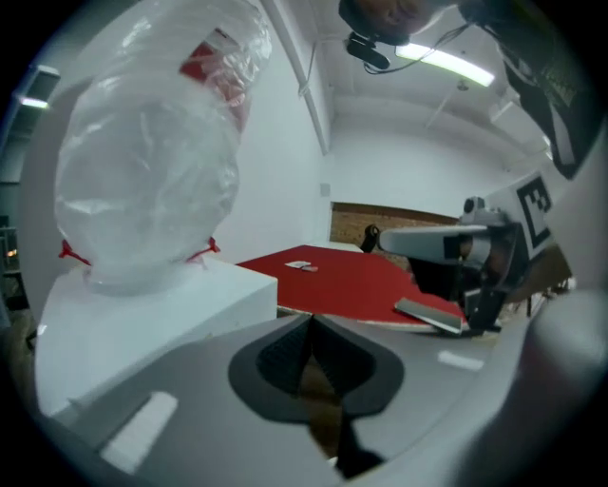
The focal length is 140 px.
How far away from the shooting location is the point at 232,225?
0.48 m

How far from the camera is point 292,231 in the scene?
1.08 m

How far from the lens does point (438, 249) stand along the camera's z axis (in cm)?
8.8

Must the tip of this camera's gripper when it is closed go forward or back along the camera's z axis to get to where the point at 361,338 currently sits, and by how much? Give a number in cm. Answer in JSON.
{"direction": "back", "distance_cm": 4.3}

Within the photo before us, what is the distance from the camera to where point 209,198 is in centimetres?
13.9

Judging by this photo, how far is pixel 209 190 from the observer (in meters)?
0.14

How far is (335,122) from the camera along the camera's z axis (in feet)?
5.88

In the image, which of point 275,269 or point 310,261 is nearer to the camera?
point 275,269

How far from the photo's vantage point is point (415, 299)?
1.143 feet

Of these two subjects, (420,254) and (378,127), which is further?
(378,127)

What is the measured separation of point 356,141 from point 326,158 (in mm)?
534

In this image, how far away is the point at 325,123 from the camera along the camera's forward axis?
4.504 ft

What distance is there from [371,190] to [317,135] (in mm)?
1034

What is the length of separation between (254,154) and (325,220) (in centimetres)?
157.1

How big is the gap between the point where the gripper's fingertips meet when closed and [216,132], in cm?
20.0

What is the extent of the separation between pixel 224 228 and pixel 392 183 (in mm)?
2172

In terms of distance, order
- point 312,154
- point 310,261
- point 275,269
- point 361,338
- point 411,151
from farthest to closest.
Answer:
1. point 411,151
2. point 312,154
3. point 310,261
4. point 275,269
5. point 361,338

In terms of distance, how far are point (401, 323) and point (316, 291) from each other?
0.724 ft

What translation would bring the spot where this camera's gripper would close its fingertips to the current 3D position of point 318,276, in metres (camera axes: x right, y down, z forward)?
(0.041, 0.066, 0.405)

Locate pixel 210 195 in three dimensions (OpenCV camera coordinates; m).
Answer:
(-0.106, -0.054, 0.139)

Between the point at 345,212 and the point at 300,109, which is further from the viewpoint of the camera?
the point at 345,212

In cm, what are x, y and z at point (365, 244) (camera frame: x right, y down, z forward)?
(72.8, 1.5, 166.7)

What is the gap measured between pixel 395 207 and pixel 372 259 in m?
1.39

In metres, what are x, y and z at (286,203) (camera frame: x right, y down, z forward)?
(-0.123, -0.265, 0.908)

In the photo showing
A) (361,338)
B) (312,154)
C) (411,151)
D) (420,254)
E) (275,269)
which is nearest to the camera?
(361,338)

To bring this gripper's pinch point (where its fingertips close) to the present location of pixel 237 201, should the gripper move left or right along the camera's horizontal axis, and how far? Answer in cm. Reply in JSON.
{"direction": "left", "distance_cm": 25.6}

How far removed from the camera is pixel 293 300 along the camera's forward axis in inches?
12.64
